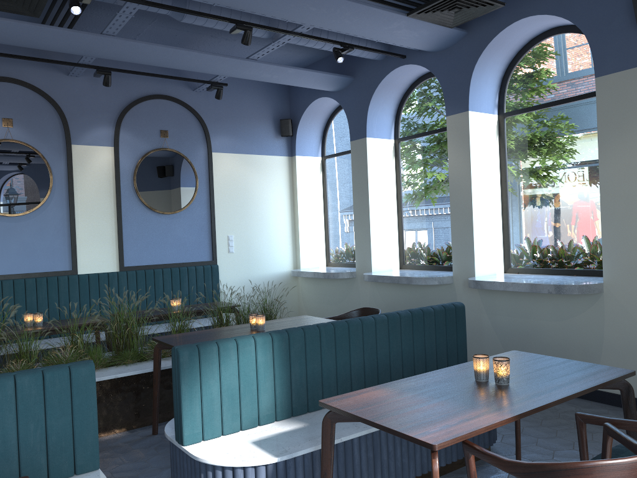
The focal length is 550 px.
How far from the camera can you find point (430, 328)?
3838 mm

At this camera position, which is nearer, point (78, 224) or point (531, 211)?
point (531, 211)

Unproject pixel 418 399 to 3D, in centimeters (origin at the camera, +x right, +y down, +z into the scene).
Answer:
(44, 70, 241)

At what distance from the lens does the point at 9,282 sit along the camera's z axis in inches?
237

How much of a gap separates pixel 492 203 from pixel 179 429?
162 inches

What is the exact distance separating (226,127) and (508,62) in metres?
3.80

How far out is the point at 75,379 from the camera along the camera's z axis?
250 centimetres

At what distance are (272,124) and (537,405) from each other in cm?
648

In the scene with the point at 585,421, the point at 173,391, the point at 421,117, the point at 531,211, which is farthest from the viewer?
the point at 421,117

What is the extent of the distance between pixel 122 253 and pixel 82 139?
1428 mm

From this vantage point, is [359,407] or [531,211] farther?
[531,211]

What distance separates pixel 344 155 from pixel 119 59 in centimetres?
345

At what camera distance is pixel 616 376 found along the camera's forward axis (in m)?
2.65

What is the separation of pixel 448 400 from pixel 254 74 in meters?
4.98

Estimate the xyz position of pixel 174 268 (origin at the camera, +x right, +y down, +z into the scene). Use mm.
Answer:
(-1859, 381, 7122)

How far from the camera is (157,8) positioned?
4956mm

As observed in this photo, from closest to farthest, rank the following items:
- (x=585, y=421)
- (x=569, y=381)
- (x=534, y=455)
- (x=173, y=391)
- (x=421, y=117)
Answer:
(x=585, y=421) < (x=569, y=381) < (x=173, y=391) < (x=534, y=455) < (x=421, y=117)

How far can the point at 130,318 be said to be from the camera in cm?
496

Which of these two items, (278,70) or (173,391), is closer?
(173,391)

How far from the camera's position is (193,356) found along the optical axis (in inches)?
111

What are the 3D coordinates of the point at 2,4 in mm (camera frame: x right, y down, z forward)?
(-2530, -1878, 4412)

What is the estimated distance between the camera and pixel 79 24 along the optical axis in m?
6.03

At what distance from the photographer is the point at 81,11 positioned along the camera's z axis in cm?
424
